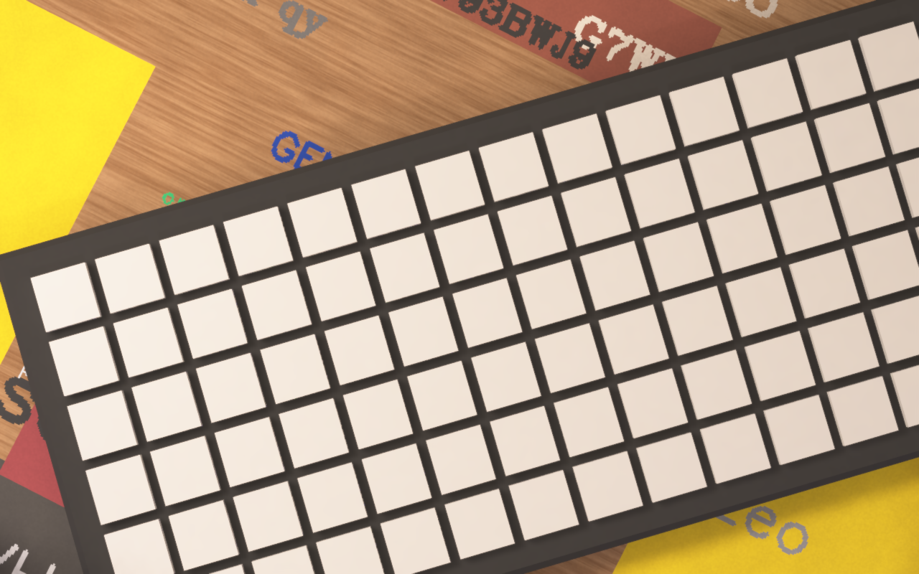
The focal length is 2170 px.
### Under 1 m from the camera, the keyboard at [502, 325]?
Yes

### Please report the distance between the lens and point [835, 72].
About 0.623 m

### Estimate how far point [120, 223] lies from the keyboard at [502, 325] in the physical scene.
About 0.113 m

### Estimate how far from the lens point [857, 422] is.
About 0.619 m

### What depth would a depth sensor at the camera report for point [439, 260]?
About 0.623 m

